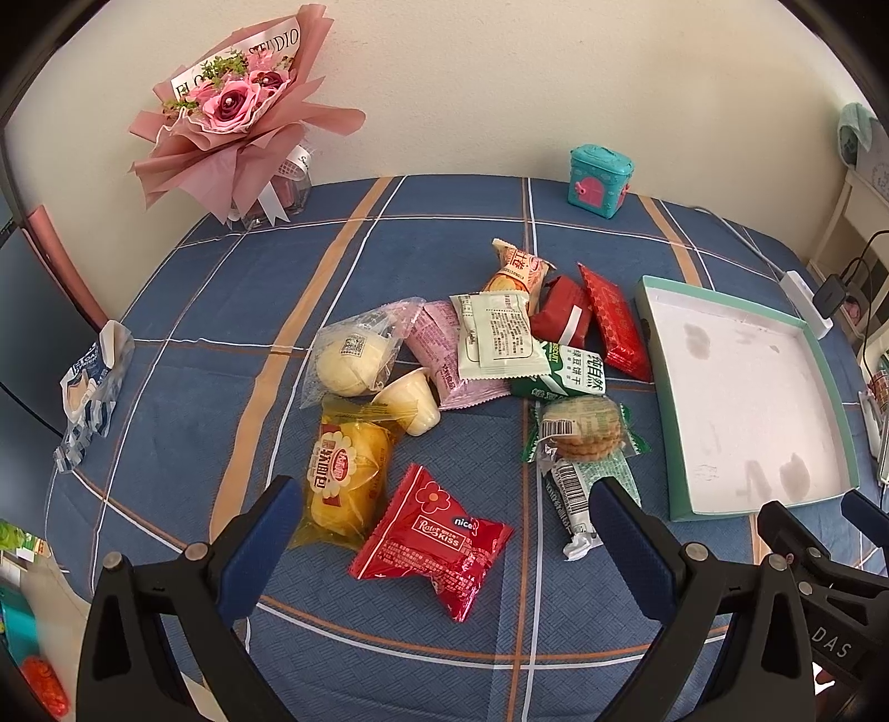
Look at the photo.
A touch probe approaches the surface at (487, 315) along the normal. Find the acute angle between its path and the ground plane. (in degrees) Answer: 79
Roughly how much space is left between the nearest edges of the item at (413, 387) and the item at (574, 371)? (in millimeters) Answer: 57
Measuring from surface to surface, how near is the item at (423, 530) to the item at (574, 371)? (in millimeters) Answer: 90
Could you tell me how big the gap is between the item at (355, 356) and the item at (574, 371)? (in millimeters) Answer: 79
